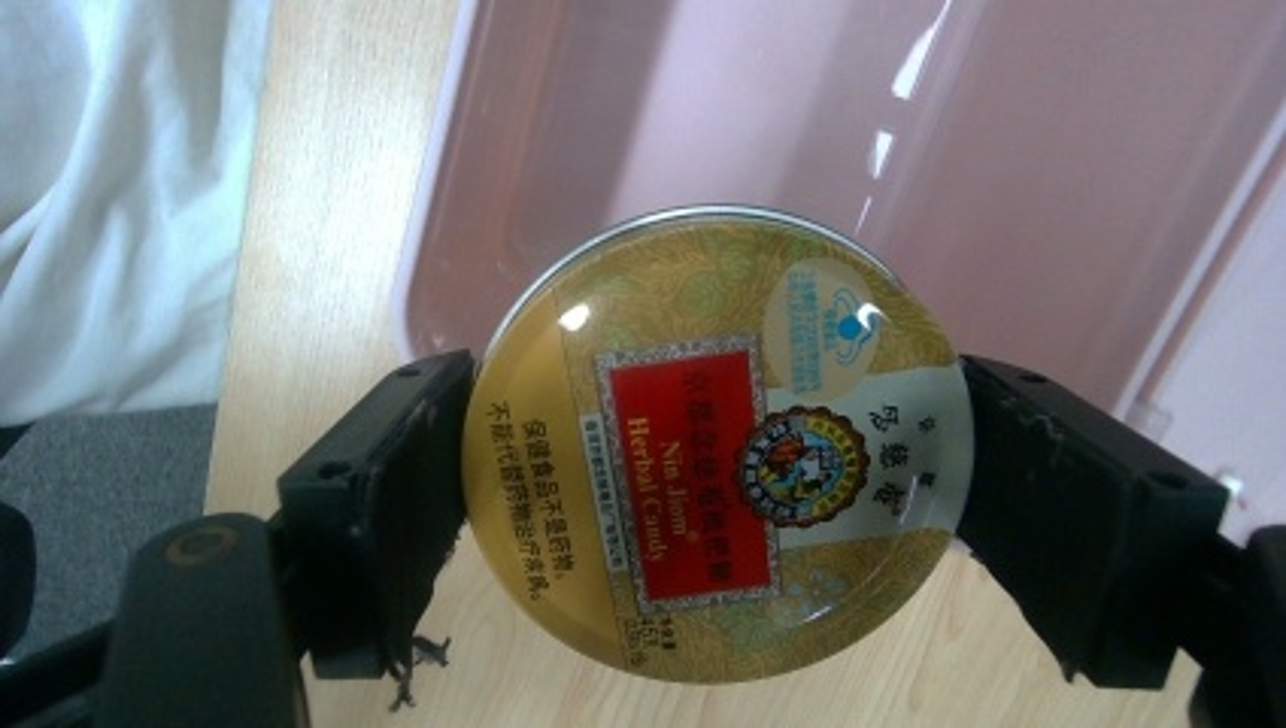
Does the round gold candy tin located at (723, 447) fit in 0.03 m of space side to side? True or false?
False.
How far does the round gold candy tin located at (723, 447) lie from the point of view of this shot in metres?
0.084 m.
